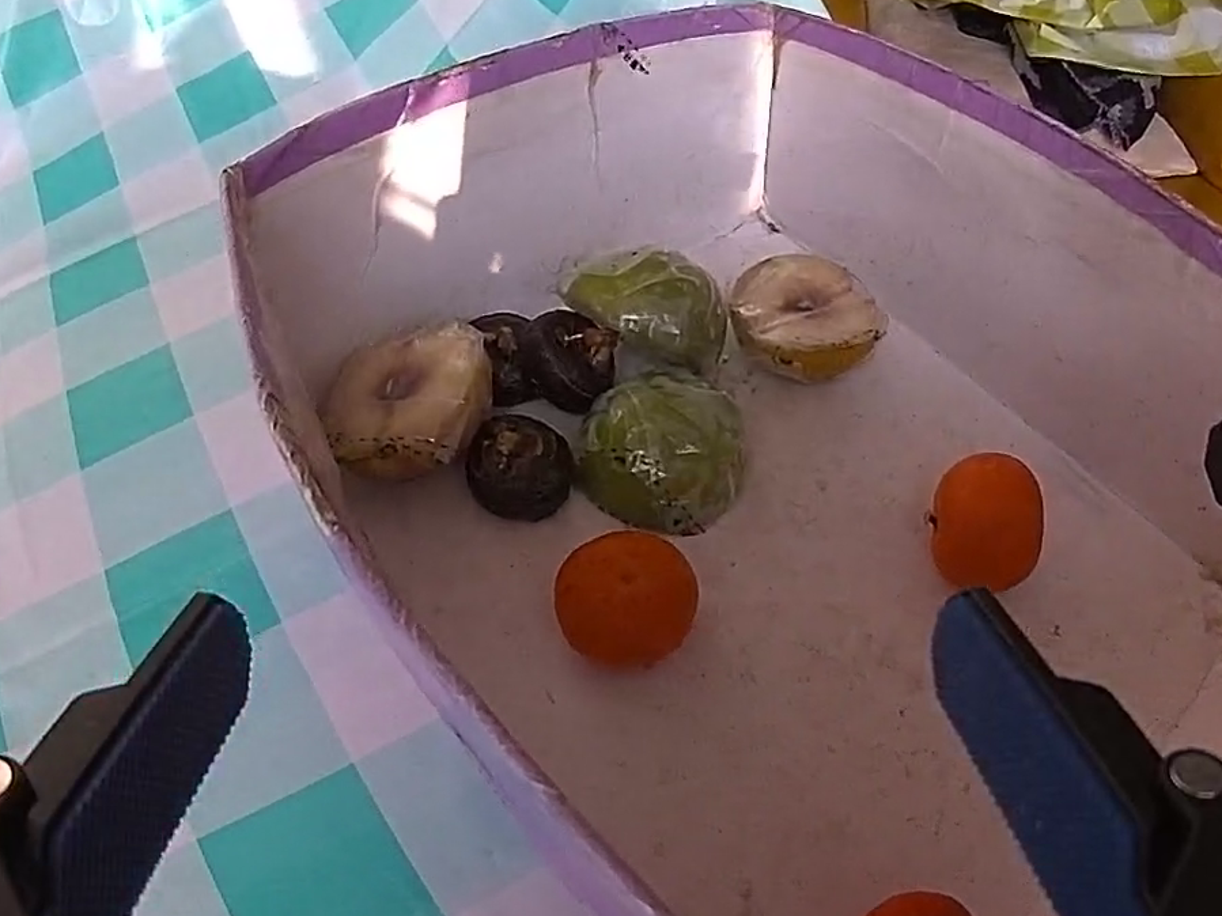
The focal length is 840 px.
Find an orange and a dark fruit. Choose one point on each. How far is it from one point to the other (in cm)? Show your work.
Orange: at (623, 593), depth ≈ 22.7 cm
Dark fruit: at (517, 464), depth ≈ 27.4 cm
Difference in the image plane ≈ 4.5 cm
Depth difference = 27.4 - 22.7 = 4.7 cm
Distance = √(difference in the image plane² + depth difference²) = √(4.5² + 4.7²) = 6.5 cm
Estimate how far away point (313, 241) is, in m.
0.270
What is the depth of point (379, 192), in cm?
28.2
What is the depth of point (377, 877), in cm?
19.4
